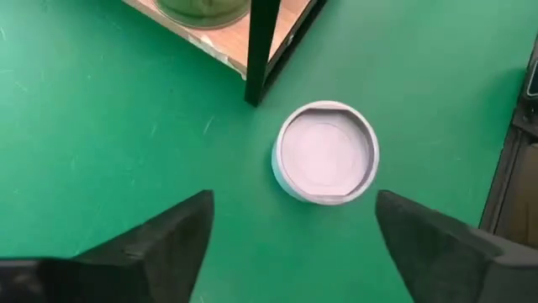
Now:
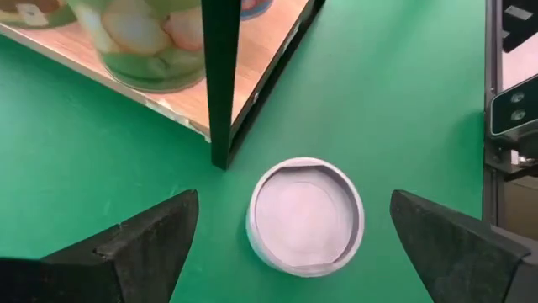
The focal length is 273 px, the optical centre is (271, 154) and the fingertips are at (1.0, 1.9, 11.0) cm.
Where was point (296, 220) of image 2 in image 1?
[317, 157]
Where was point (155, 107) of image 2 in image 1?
[197, 43]
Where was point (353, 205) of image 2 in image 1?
[370, 149]
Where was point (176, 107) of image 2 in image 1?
[217, 44]
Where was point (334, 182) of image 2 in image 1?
[356, 126]
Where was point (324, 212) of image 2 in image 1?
[342, 152]
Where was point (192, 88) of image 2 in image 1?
[232, 27]
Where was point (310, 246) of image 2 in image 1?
[328, 179]
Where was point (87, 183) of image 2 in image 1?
[135, 110]
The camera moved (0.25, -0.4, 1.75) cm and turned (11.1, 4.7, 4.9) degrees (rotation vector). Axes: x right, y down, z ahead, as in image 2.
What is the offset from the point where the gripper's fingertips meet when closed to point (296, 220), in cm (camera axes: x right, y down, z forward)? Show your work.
Same point in image 1: (317, 157)
Lens distortion: small
Without the rotation = (317, 157) rotated by (-11.1, -4.7, -4.9) degrees = (297, 207)
Parallax in y = 207 - 220 = -13 px
Pixels from centre = 207 - 154 = 53 px
Depth = (focal length * move down - pixels from centre * move ahead) / parallax = (273 * (-0.4) - 53 * 1.75) / (-13) = (-109.2 - 92.75) / (-13) = -201.95 / (-13) = 15.5 cm
Right of the camera = (x - centre x) * depth / focal length = (296 - 271) * 15.5 / 273 = 1.4 cm
Down from the camera = (y - centre y) * depth / focal length = (220 - 154) * 15.5 / 273 = 3.7 cm
From the fingertips = (right, down, depth) - fingertips = (1.4, 3.7, 15.5) - (1.0, 1.9, 11.0) = (0.4, 1.8, 4.5) cm
If I closed now, would that point be between the fingertips? no
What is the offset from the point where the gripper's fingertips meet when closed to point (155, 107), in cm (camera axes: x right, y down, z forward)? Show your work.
Same point in image 1: (197, 43)
Lens distortion: small, but the parallax is too slight for a reliable depth
Depth by eye ≈ 15.0 cm
Right of the camera = (x - centre x) * depth / focal length = (155 - 271) * 15.0 / 273 = -6.4 cm
Down from the camera = (y - centre y) * depth / focal length = (107 - 154) * 15.0 / 273 = -2.6 cm
From the fingertips = (right, down, depth) - fingertips = (-6.4, -2.6, 15.0) - (1.0, 1.9, 11.0) = (-7.4, -4.5, 4.0) cm
If I closed now, would that point be between the fingertips? no
